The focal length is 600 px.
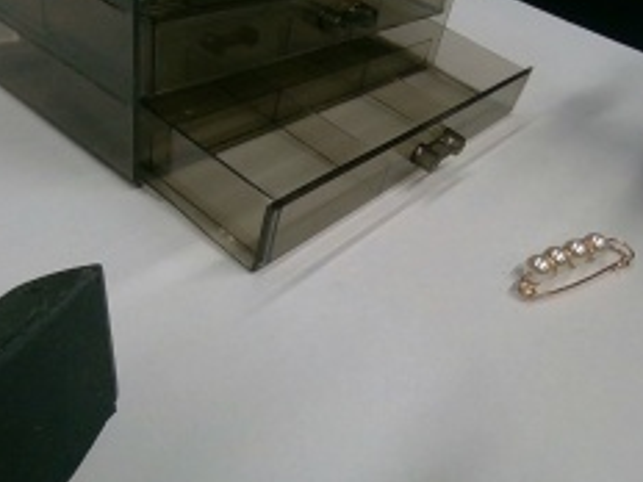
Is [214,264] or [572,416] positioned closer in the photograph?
[572,416]

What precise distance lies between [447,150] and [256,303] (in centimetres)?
12.9

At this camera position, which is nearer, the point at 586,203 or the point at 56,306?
the point at 56,306

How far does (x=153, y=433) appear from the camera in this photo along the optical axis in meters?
0.165

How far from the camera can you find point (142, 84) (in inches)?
8.62

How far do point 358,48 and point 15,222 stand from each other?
18.7 cm

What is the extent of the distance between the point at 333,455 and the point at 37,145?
0.176m

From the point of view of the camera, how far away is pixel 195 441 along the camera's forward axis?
16.5 cm

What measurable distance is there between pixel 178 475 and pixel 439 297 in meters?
0.115

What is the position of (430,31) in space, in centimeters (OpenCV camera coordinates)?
(6.7, -12.7, 36.2)

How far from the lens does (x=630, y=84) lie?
0.448 metres

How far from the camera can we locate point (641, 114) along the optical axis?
0.408m

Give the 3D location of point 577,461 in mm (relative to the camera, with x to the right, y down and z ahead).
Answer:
(80, 69, 182)

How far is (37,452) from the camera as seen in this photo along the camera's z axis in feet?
0.234

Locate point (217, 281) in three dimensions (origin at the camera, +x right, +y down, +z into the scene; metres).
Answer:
(-0.036, 0.014, 0.212)

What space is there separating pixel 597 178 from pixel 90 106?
0.257 meters

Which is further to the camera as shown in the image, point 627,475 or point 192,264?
point 192,264

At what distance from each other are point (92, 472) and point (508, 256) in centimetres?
17.9

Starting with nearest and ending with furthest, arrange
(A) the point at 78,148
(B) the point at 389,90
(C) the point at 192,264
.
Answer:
(C) the point at 192,264
(A) the point at 78,148
(B) the point at 389,90

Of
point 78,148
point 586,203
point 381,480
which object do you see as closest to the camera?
point 381,480

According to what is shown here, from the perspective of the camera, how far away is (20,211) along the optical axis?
8.65 inches

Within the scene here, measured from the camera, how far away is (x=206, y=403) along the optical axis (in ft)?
0.573

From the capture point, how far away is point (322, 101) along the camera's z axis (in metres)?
0.316
